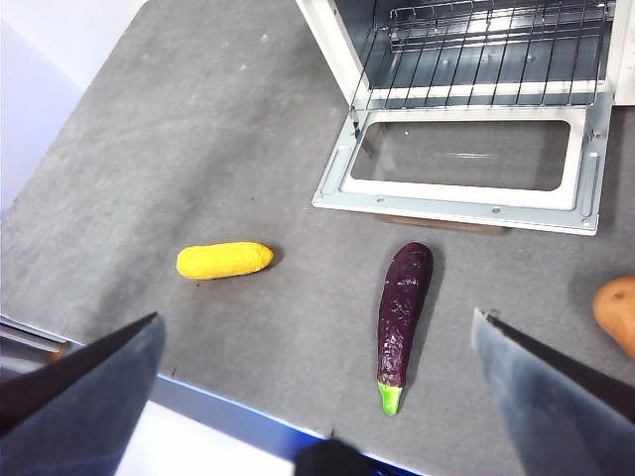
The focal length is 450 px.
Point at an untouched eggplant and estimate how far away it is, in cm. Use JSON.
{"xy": [402, 308], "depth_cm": 43.7}
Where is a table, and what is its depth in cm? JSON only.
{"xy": [199, 130], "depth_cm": 73.8}
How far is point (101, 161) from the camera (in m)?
0.806
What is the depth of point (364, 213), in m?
0.543
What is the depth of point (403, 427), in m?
0.420
